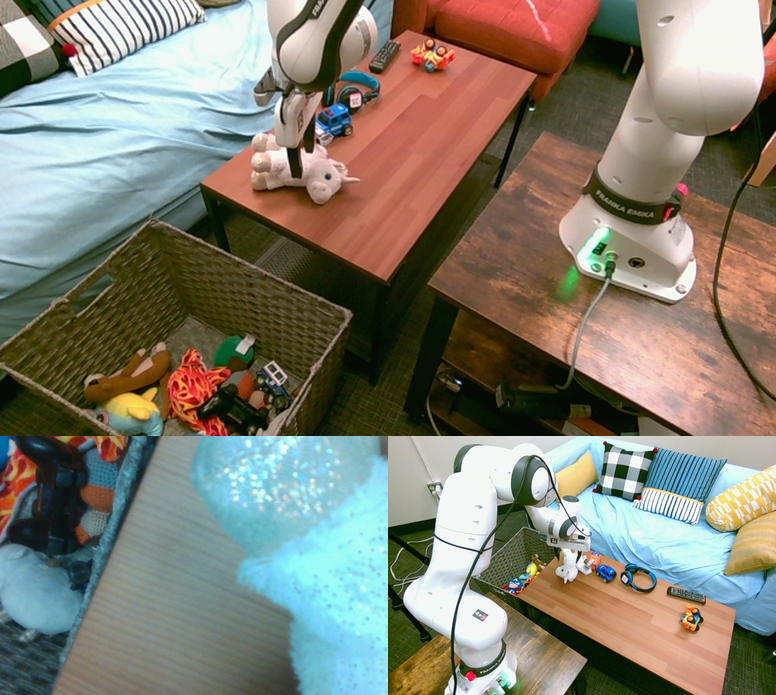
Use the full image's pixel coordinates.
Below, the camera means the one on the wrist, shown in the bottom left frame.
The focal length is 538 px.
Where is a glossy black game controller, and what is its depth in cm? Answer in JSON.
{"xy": [56, 485], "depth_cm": 57.7}
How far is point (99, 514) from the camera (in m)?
0.631
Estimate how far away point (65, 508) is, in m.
0.609
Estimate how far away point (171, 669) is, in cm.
20.1
